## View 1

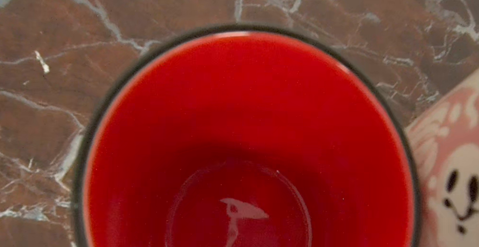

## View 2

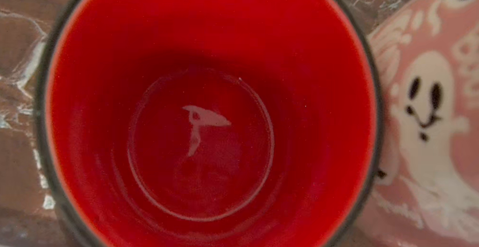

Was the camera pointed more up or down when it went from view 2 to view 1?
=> up
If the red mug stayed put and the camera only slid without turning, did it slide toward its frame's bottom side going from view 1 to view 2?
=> yes
